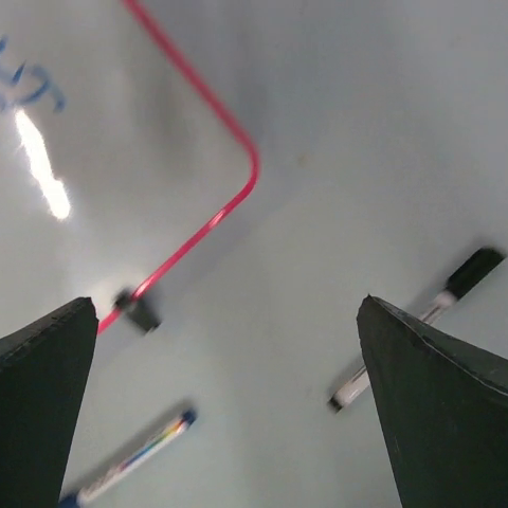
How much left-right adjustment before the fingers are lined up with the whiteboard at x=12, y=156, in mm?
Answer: 125 mm left.
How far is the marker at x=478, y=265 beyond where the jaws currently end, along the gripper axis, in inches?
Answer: 3.5 in.
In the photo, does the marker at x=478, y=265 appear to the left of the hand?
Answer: No.
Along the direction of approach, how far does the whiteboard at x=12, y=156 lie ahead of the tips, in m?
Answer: 0.127 m.
